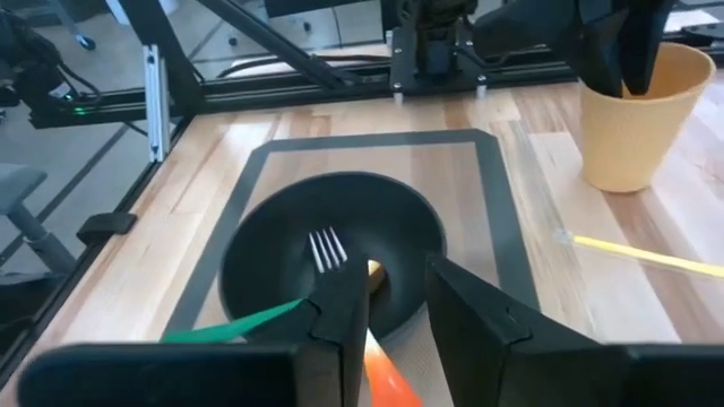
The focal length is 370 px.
1. Given the location of the bowl at (273,239), what camera-frame translation (left/right, up/down, forward/back) would bring the cup at (634,136) to it? I need it in m. Positive means right and down and forward.
[-0.280, +0.080, +0.010]
2. For reaching the fork at (329,249), does the cup at (634,136) go up or down in the picture?
down
3. Getting the cup at (634,136) to the fork at (329,249) means moving it which way on screen, right or left?
left
